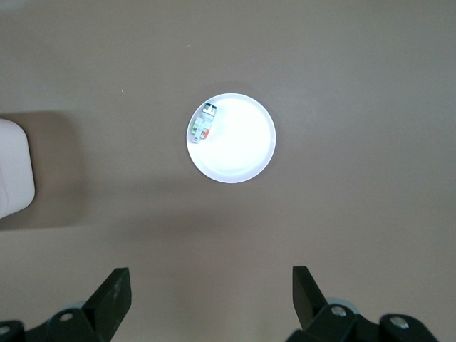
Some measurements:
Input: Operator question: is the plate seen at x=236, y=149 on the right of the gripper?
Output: yes
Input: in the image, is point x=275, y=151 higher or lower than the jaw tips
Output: higher
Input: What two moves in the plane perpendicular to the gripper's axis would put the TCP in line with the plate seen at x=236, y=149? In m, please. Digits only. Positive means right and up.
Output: (0.030, 0.057)
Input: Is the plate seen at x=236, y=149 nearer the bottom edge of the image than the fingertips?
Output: no
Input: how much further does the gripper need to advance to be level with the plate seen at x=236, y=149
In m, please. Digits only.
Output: 0.430
